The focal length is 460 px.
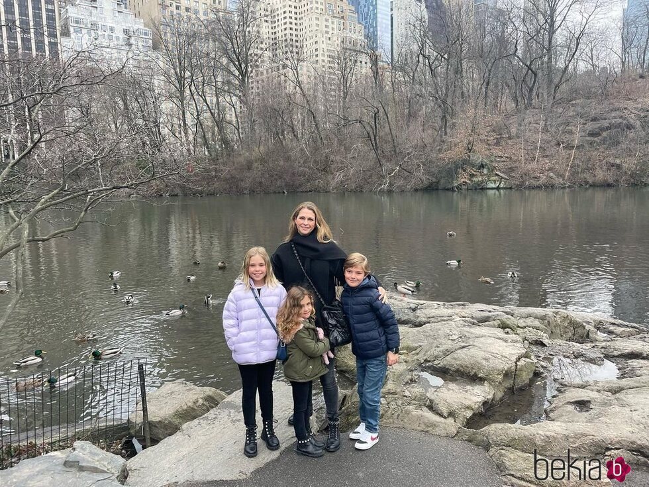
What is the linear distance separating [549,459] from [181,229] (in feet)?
73.1

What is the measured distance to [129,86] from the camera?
5.39 metres

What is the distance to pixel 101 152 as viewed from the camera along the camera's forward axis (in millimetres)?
5227

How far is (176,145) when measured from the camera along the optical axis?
746 cm

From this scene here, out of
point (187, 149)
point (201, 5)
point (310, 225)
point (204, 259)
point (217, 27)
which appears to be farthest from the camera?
point (201, 5)

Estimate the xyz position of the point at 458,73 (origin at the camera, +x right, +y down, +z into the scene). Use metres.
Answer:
(12.76, -16.20, 44.12)

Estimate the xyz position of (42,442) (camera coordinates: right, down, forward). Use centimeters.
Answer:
(-310, 219, 509)

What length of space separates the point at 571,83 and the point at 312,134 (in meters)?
27.4

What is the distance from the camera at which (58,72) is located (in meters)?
4.50

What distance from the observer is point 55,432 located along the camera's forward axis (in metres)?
5.64

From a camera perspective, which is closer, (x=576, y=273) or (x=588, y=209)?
(x=576, y=273)

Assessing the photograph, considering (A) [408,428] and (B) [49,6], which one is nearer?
(A) [408,428]

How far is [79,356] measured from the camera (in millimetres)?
8875

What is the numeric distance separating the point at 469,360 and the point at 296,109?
45.3m

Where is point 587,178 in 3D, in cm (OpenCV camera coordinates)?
(2213, -546, 3897)

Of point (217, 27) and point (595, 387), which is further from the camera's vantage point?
point (217, 27)

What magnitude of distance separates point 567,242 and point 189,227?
1778 cm

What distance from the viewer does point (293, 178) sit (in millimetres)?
45219

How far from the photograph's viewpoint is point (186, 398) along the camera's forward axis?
19.2 ft

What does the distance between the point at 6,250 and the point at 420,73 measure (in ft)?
157

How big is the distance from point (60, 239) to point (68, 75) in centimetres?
1810

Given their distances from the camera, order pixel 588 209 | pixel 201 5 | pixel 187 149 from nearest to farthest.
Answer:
pixel 187 149
pixel 588 209
pixel 201 5

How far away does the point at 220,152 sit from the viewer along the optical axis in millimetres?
48438
